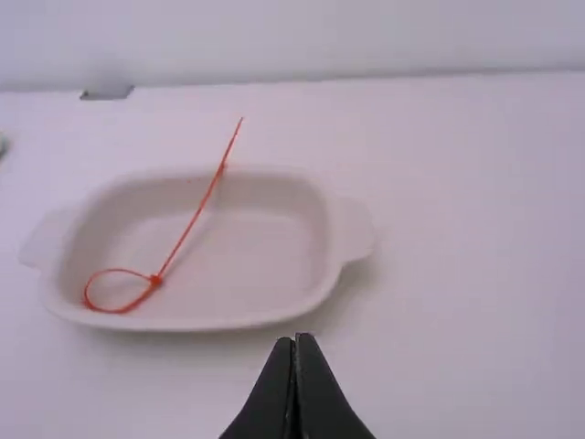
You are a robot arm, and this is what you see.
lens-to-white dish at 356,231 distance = 25.8 cm
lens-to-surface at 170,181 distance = 30.3 cm
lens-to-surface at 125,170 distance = 36.6 cm
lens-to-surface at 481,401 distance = 20.6 cm
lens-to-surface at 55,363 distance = 22.8 cm
